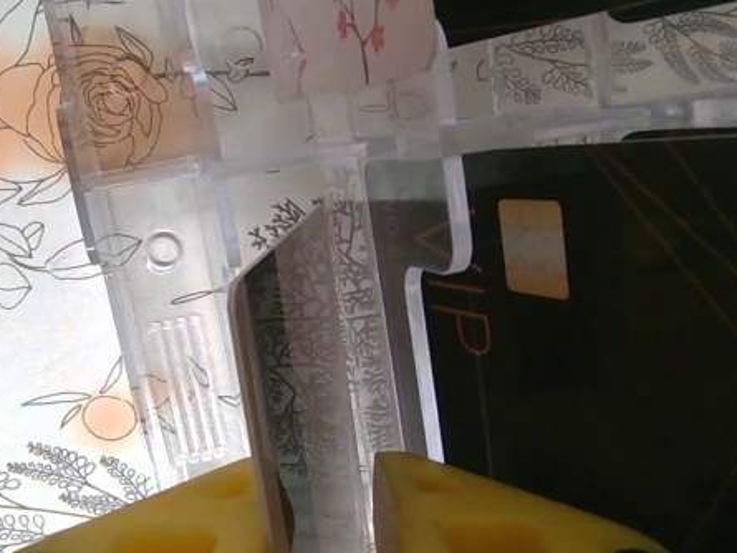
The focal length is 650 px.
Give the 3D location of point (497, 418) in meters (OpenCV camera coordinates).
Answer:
(0.016, 0.018, 0.085)

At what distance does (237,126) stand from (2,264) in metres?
0.057

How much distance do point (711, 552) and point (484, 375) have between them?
0.030m

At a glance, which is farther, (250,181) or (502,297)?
(250,181)

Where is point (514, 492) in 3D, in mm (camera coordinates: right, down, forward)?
(17, 25, 79)

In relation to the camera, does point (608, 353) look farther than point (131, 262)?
No

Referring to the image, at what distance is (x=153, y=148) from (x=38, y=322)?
4.5cm

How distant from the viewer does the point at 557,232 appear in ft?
0.228

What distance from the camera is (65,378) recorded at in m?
0.138

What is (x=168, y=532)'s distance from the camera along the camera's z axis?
0.071 meters

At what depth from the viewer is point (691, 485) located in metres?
0.065

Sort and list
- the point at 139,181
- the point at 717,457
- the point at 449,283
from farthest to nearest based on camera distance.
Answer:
the point at 139,181
the point at 449,283
the point at 717,457

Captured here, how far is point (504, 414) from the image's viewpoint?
0.273 ft

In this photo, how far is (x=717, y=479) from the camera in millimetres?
63

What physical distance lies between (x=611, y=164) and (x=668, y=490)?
0.033m

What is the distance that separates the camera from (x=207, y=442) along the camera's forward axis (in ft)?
0.480

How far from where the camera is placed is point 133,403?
0.141 meters

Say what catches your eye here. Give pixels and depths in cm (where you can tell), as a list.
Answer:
- clear plastic rack (153, 254)
- dark card (651, 386): 6.6 cm
- black panel (668, 419): 6.5 cm
